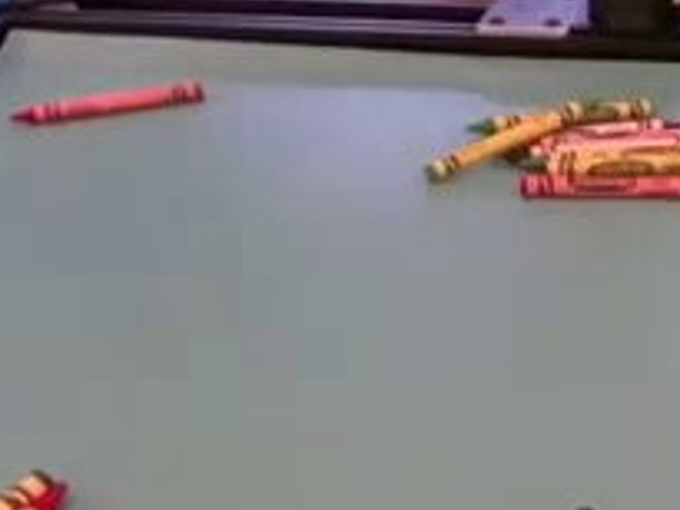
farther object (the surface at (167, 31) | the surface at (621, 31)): The surface at (167, 31)
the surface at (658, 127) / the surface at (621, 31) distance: 11 cm
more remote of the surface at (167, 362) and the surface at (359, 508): The surface at (167, 362)
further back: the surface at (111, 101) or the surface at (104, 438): The surface at (111, 101)
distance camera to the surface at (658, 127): 48 cm
